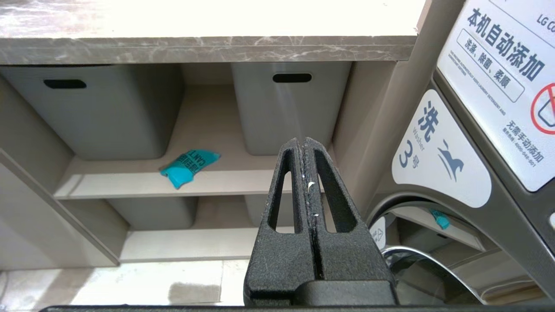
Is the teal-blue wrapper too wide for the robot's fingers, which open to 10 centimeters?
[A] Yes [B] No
B
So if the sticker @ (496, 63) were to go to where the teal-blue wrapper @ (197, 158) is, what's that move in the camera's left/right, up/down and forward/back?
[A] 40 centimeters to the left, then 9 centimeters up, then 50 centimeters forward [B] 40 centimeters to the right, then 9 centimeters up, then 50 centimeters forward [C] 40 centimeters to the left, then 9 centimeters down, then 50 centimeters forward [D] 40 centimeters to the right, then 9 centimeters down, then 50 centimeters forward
C
